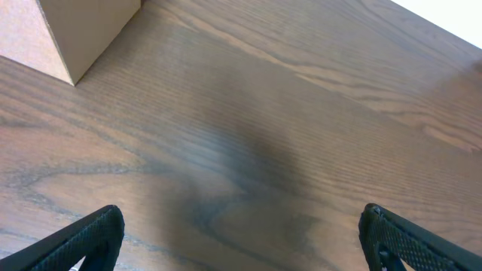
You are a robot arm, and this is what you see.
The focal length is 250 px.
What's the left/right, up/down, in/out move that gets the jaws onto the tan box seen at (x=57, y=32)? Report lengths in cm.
Left: 13.4 cm / up: 6.5 cm / forward: 12.0 cm.
